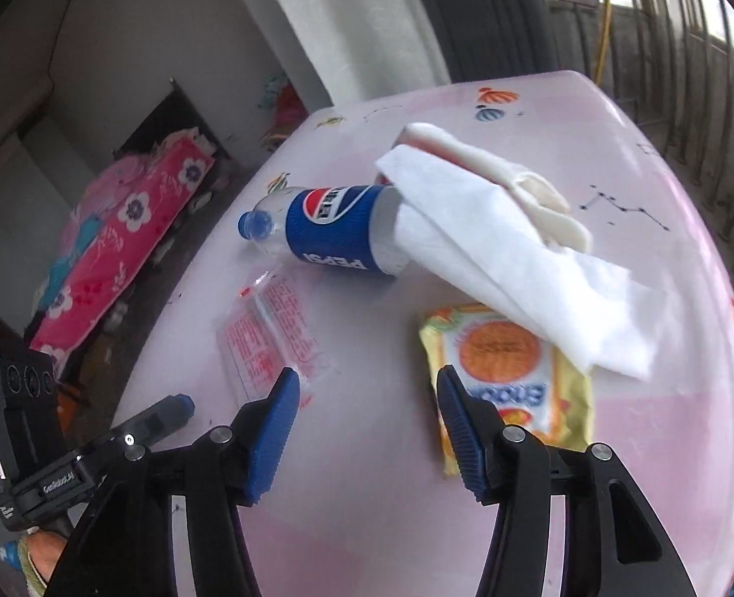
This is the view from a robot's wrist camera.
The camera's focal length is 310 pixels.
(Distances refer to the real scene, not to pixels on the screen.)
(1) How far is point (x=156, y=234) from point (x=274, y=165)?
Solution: 1696 millimeters
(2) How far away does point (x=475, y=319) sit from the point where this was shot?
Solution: 161 millimeters
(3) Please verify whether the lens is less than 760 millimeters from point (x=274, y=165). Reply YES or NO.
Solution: YES
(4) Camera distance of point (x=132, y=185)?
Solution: 1673 millimeters
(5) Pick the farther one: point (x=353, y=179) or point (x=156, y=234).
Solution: point (x=156, y=234)
